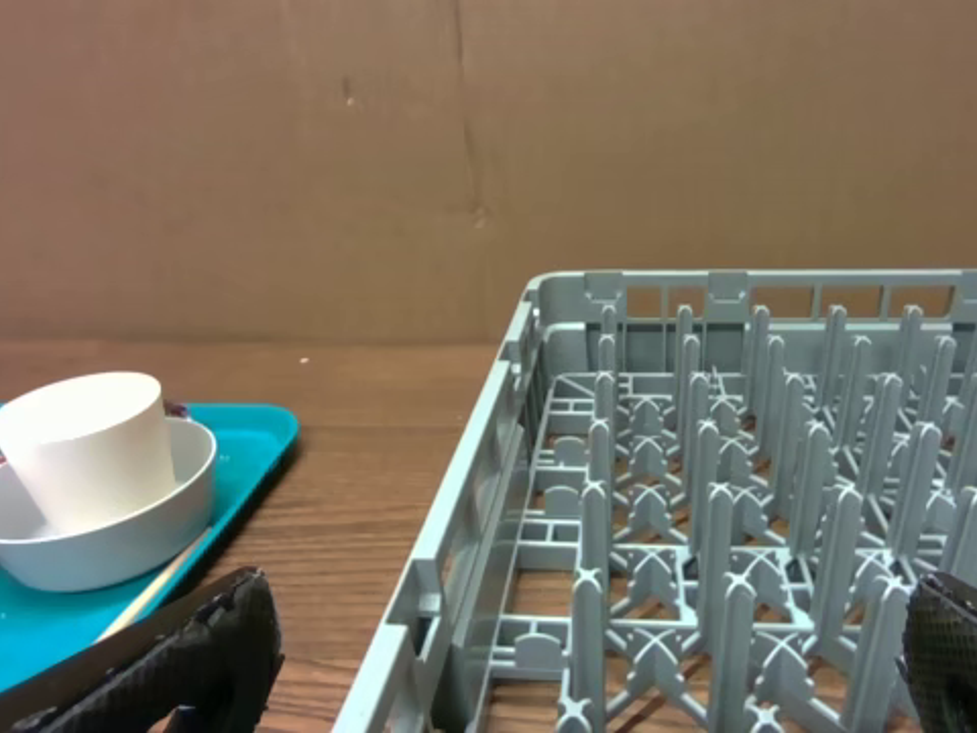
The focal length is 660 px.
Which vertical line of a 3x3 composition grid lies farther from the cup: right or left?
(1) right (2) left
(1) right
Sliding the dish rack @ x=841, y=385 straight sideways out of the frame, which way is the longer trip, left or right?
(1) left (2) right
(1) left
